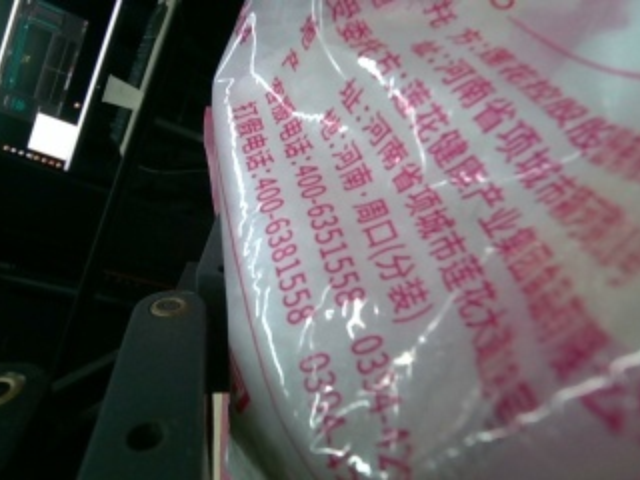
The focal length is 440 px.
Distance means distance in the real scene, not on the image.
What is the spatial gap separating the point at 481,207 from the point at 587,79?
1.03 inches

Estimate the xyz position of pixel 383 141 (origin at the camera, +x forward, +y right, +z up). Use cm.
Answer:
(8.2, 1.2, 1.8)

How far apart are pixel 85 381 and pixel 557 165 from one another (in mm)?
81

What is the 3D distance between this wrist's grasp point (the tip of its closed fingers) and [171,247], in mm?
1646

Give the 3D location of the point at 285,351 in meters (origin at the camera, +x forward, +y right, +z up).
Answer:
(0.070, -0.006, -0.018)

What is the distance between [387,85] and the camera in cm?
8.5

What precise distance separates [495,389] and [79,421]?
6.1 centimetres

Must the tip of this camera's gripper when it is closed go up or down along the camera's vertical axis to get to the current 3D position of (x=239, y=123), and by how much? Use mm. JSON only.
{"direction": "up", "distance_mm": 29}

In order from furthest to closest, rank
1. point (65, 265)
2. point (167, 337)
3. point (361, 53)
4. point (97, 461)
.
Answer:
point (65, 265)
point (361, 53)
point (167, 337)
point (97, 461)

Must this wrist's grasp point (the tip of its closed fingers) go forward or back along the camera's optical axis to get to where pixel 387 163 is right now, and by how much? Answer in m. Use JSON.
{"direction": "back", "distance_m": 0.032}

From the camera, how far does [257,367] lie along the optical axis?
73 millimetres

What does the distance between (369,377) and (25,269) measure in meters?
2.069

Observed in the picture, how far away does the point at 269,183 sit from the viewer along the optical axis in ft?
0.284

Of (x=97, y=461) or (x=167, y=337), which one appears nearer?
(x=97, y=461)

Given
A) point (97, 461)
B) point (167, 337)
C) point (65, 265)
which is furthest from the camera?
point (65, 265)

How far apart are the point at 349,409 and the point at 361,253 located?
0.024 meters

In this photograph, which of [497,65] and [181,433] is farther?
[497,65]

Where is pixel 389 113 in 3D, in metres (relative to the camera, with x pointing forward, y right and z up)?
(0.083, 0.013, 0.024)

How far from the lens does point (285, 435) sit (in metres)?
0.068

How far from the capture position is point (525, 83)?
0.075m

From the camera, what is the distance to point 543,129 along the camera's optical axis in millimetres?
71

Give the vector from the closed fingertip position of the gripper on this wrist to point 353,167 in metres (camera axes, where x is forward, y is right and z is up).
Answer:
(-0.030, 0.005, 0.016)

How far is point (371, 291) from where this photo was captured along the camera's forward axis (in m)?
0.068

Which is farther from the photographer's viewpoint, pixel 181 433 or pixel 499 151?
pixel 499 151

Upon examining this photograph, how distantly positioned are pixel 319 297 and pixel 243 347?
18mm

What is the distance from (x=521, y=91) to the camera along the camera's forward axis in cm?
7.4

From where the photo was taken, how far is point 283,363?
70mm
